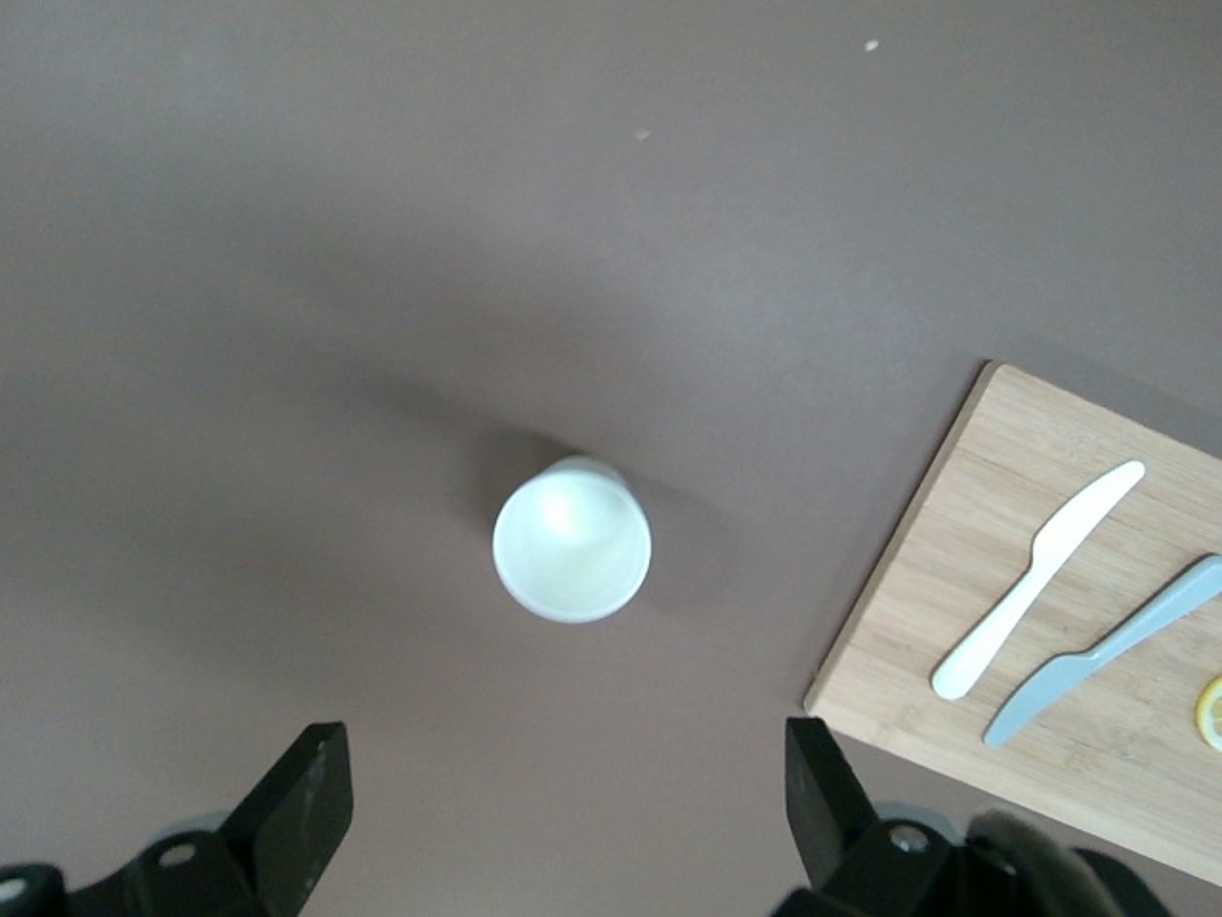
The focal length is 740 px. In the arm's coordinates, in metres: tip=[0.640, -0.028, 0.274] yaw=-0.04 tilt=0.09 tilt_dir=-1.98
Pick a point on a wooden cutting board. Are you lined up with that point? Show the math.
Wooden cutting board: at (1114, 763)
Spot straight below the gripper: (607, 472)
Error right in the image ≈ 0.310 m
Error up in the image ≈ -0.183 m
Image right, in the arm's axes = (cos(yaw), sin(yaw)) = (cos(-0.04), sin(-0.04)) = (0.999, -0.040)
Image up, in the arm's axes = (-sin(yaw), cos(yaw)) = (0.040, 0.999)
Move = error right × image right + error up × image up = 0.310 × (0.999, -0.040) + (-0.183) × (0.040, 0.999) = (0.302, -0.195) m
Goal = tip + move = (0.640, -0.028) + (0.302, -0.195) = (0.942, -0.223) m
Length of the move = √(0.302² + (-0.195)²) = 0.359 m
Lined up (within 0.02 m)? 0.359 ≥ 0.02, so no
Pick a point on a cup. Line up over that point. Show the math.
Cup: at (569, 535)
Spot straight below the gripper: (607, 472)
Error right in the image ≈ -0.022 m
Error up in the image ≈ -0.040 m
Image right, in the arm's axes = (cos(yaw), sin(yaw)) = (cos(-0.04), sin(-0.04)) = (0.999, -0.040)
Image up, in the arm's axes = (-sin(yaw), cos(yaw)) = (0.040, 0.999)
Move = error right × image right + error up × image up = -0.022 × (0.999, -0.040) + (-0.040) × (0.040, 0.999) = (-0.024, -0.039) m
Goal = tip + move = (0.640, -0.028) + (-0.024, -0.039) = (0.616, -0.067) m
Length of the move = √((-0.024)² + (-0.039)²) = 0.046 m
Lined up to begin with (within 0.02 m)? 0.046 ≥ 0.02, so no
